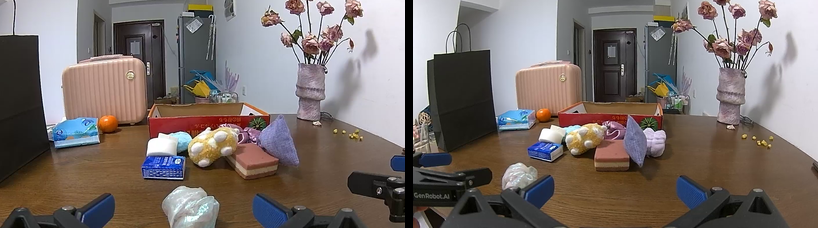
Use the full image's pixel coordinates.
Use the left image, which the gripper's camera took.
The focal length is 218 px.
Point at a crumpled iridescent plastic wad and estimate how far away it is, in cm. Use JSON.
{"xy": [191, 212], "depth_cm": 23.4}
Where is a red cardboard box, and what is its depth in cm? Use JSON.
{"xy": [208, 121], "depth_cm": 55.3}
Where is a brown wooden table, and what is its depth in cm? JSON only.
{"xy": [330, 150], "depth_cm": 48.9}
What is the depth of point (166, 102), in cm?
453.8
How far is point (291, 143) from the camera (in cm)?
35.3
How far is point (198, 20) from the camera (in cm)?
297.3
